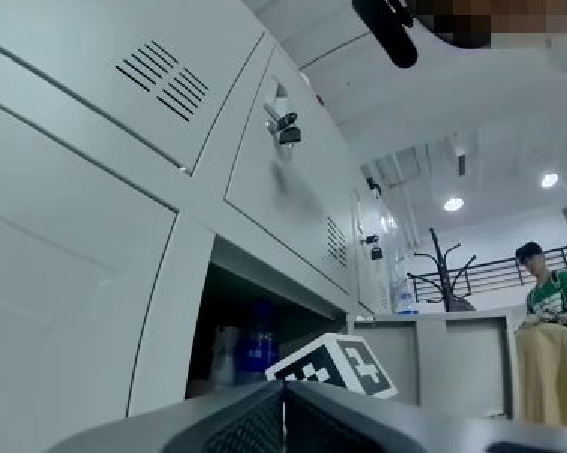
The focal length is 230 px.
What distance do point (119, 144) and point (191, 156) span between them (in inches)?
2.01

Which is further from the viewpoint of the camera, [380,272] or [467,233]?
[467,233]

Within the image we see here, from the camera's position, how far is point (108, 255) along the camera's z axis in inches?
3.54

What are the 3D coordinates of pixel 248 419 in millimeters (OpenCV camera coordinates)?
(-12, 67, 61)

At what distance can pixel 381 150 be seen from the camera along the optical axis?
1.526 m

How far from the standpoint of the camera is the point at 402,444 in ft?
0.127

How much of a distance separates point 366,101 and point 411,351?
5.532ft

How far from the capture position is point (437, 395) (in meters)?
0.213

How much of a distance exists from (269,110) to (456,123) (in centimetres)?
155.7

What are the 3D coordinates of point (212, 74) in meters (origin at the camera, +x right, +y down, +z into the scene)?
(-0.068, -0.153, 0.206)

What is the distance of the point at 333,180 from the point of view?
40.8cm

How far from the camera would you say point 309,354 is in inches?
6.32

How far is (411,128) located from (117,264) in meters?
1.744

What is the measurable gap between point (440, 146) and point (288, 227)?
5.263m

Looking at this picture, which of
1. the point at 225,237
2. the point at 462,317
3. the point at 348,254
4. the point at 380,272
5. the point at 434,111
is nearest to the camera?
the point at 225,237

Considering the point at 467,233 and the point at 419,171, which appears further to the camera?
the point at 467,233

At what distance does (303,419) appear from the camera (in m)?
0.073

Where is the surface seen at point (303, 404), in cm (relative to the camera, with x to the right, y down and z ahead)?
(0.9, 7.3, 7.6)

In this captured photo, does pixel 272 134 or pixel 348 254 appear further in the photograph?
pixel 348 254

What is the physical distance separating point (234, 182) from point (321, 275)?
15.3 centimetres

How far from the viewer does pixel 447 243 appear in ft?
18.284

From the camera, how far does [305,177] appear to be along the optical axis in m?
0.308

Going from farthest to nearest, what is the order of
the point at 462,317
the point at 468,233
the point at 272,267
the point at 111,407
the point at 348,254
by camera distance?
the point at 468,233, the point at 348,254, the point at 462,317, the point at 272,267, the point at 111,407
